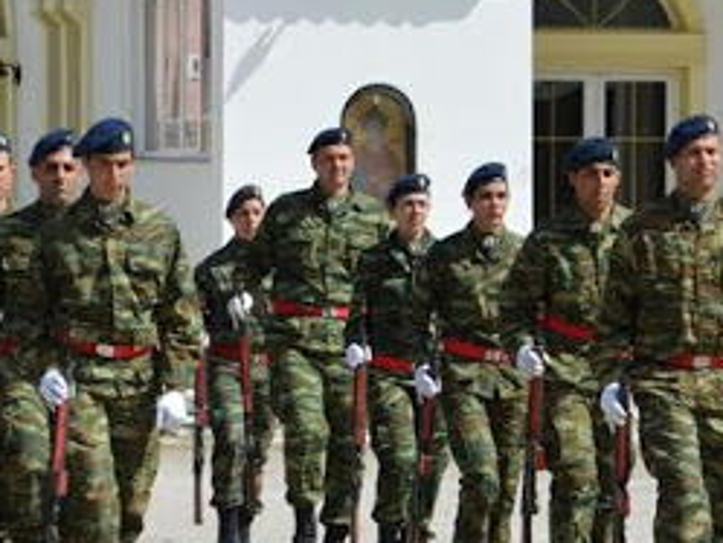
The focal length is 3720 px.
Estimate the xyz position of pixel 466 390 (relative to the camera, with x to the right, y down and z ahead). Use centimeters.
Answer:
(43, 49, 1534)

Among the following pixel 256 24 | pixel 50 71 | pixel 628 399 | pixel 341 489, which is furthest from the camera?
pixel 50 71

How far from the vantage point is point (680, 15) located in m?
29.3

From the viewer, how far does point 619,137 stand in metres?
29.4

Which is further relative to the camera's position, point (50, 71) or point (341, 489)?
point (50, 71)

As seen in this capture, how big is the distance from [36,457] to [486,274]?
2.63m

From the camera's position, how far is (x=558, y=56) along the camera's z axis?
95.3ft

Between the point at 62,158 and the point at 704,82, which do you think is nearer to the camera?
the point at 62,158

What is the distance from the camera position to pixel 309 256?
17286 millimetres

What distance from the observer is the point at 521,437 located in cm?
1534

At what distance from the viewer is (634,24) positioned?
1154 inches

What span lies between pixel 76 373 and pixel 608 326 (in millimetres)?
1969

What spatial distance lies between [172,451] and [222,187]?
3133mm

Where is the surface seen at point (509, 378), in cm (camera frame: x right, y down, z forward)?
(61, 44, 1535)

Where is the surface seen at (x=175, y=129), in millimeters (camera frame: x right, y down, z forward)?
(-1378, -1055, 27582)

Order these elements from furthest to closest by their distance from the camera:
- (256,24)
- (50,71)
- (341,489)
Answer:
(50,71) > (256,24) > (341,489)

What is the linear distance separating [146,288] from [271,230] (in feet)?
12.1

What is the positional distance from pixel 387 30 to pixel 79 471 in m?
12.9

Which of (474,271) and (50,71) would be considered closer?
(474,271)

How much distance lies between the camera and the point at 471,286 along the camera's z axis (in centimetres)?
1547

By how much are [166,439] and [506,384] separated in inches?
359

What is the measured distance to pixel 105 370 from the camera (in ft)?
44.8

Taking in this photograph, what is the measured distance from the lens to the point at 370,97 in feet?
85.7
